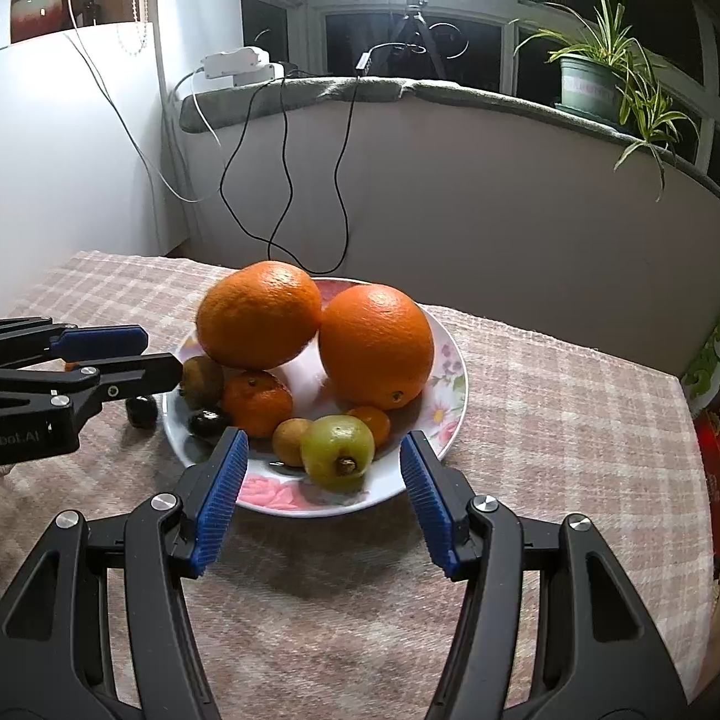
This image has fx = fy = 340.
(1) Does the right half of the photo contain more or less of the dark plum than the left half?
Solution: Less.
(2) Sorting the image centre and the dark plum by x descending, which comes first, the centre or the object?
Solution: The centre.
